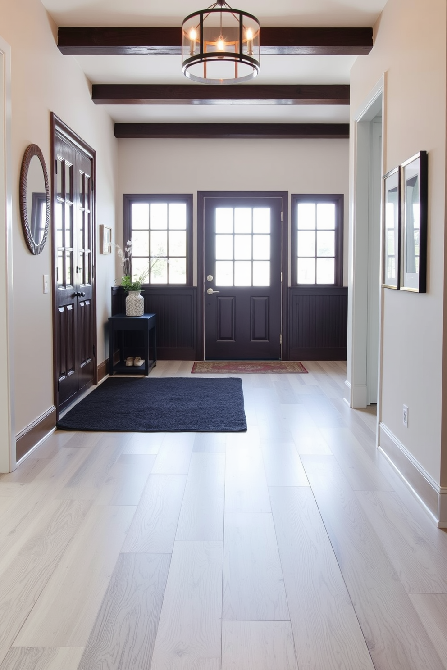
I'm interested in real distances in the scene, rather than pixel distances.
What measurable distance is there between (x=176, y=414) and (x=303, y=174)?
403cm

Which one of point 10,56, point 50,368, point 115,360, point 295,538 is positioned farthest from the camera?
point 115,360

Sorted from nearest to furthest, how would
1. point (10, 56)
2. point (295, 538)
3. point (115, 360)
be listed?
point (295, 538) → point (10, 56) → point (115, 360)

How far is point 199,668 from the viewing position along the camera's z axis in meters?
1.65

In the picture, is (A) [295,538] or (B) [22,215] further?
(B) [22,215]

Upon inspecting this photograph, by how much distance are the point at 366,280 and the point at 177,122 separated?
336 centimetres

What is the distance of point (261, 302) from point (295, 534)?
5.04m

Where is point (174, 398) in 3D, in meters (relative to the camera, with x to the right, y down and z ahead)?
(-0.44, 0.56, 5.16)

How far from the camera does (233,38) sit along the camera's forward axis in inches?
115

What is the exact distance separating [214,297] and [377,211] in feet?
9.87

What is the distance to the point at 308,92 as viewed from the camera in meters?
5.57

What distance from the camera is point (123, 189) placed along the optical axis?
7297mm

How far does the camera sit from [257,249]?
7379 mm

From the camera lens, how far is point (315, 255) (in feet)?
24.2

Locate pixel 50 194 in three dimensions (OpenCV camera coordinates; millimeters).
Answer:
(-1233, -1002, 4133)

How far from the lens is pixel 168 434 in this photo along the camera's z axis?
4078 millimetres

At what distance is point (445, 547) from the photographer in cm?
240

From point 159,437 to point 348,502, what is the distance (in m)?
1.54

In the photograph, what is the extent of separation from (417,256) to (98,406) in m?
2.96

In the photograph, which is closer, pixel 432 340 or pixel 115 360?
pixel 432 340

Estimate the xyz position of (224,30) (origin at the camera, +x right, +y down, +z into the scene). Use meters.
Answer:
(0.01, -1.52, 2.90)

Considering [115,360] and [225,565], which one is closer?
[225,565]

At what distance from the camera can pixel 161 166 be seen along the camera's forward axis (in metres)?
7.29
